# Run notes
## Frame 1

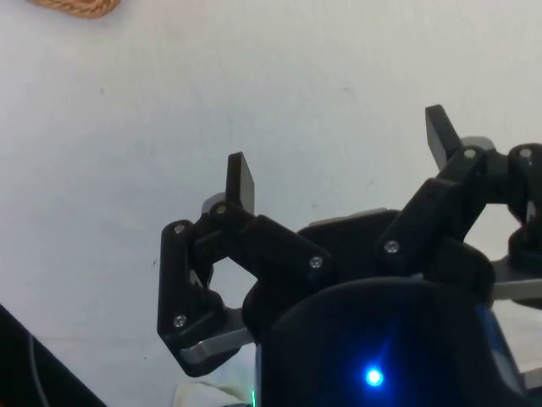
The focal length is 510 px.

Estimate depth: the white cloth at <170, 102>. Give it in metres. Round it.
0.55

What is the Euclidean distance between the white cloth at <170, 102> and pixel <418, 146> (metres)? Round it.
0.29

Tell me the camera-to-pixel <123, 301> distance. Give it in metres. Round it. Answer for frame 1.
0.74

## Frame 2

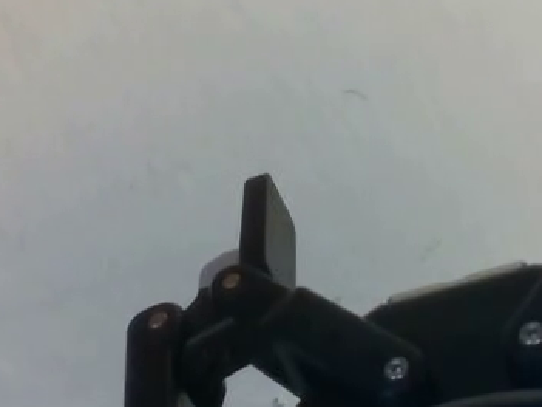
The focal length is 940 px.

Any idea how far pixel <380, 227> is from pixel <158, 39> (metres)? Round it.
0.19

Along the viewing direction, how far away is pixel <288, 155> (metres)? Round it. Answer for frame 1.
0.61

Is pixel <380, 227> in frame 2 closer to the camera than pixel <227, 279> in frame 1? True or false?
True.

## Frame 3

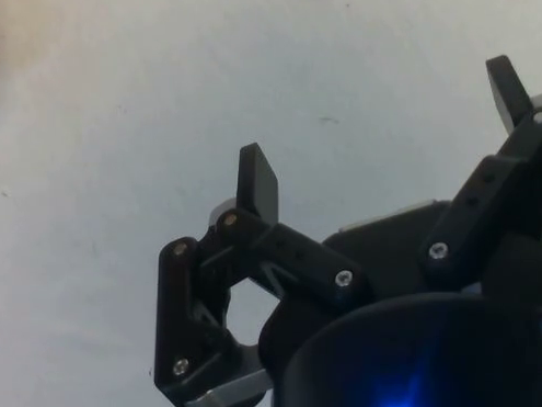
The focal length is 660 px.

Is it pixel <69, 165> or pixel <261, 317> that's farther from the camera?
pixel <261, 317>

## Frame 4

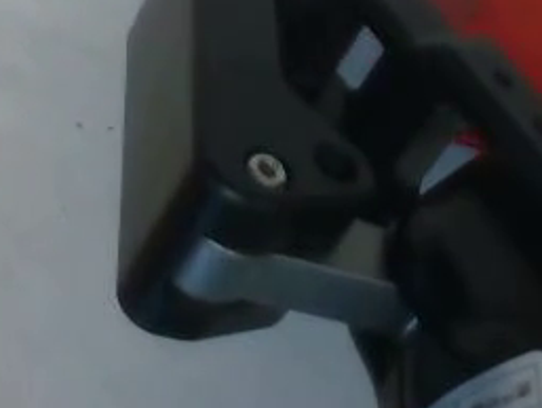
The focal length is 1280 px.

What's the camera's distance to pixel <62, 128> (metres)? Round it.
0.29

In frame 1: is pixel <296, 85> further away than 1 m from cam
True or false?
False.

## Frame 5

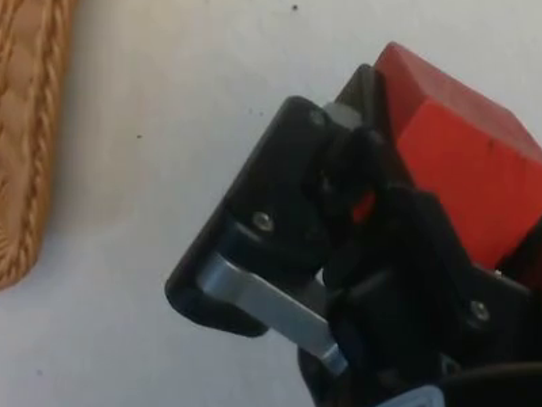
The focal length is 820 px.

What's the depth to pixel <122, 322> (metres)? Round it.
0.54

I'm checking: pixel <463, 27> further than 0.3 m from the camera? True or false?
True.

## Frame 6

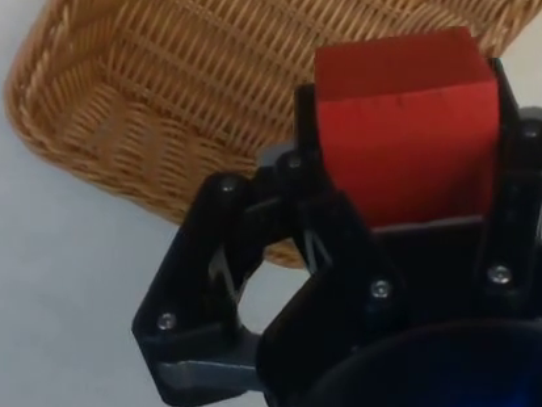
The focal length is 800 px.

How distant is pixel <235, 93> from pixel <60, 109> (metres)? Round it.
0.09

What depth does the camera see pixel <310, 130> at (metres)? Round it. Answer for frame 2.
0.58

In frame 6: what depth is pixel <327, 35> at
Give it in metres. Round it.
0.42

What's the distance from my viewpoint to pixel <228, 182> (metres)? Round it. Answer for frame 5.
0.51

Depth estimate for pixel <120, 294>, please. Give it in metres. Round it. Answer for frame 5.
0.53

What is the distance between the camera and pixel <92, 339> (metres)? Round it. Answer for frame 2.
0.66

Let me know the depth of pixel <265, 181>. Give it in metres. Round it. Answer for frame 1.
0.63

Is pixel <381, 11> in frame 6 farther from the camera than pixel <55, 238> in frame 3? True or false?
False.

